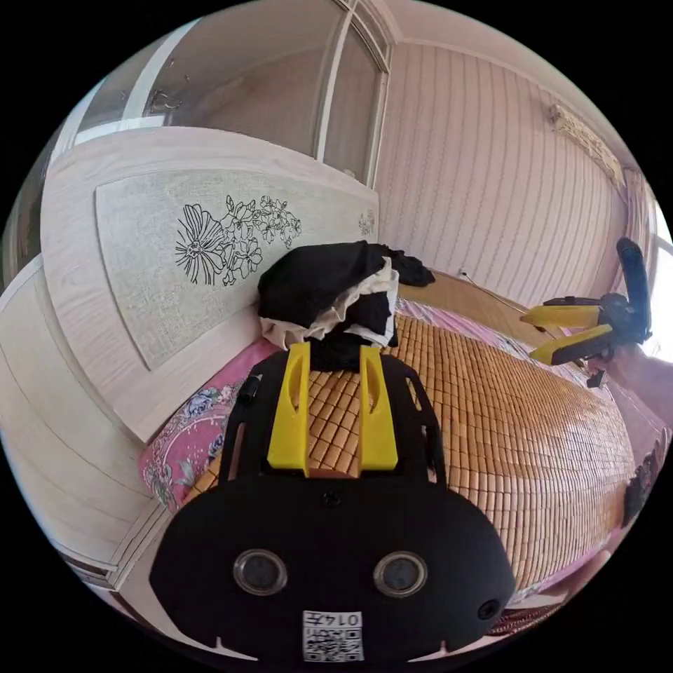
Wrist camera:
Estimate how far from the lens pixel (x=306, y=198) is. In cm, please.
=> 60.1 cm.
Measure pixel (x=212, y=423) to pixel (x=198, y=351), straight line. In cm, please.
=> 17.2 cm.
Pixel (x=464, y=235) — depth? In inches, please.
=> 58.1 in.
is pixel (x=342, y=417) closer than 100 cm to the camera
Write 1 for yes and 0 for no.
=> 1
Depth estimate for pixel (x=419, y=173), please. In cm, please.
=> 128.4 cm.
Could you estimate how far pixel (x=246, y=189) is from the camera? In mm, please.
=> 377 mm.
